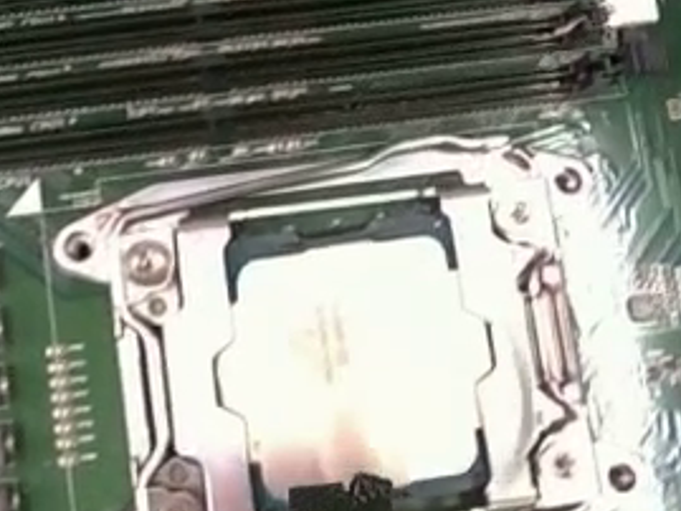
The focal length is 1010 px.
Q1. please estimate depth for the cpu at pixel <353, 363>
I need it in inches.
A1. 7 inches

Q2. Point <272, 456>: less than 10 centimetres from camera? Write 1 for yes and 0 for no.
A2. 0

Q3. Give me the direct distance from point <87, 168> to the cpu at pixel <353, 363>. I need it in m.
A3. 0.06 metres

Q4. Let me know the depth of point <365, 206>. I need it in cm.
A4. 19 centimetres

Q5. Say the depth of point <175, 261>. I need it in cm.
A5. 18 centimetres

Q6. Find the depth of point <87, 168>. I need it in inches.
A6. 7 inches

